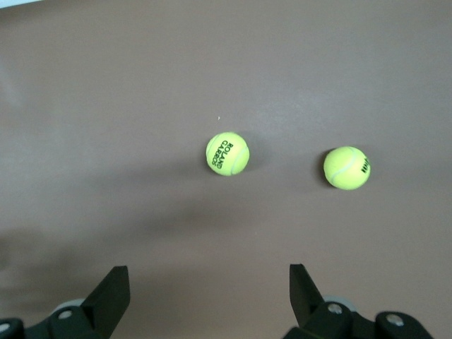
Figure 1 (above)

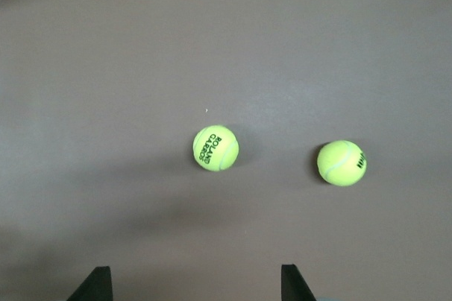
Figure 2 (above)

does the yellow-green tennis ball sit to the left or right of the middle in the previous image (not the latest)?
right
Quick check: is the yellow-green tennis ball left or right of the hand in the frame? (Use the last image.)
right
